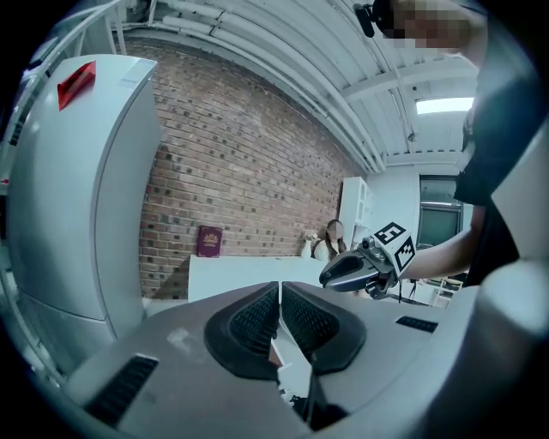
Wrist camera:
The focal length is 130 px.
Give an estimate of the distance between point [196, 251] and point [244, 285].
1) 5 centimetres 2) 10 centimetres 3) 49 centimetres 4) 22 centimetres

3

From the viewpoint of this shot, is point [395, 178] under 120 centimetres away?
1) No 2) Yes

1

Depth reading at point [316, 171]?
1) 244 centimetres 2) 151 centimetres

2

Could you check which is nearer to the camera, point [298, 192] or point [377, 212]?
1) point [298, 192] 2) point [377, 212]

1

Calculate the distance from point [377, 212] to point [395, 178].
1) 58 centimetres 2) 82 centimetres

2

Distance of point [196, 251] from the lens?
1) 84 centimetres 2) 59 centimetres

1

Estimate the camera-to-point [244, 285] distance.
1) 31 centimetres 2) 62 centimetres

2

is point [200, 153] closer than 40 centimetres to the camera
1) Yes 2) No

2

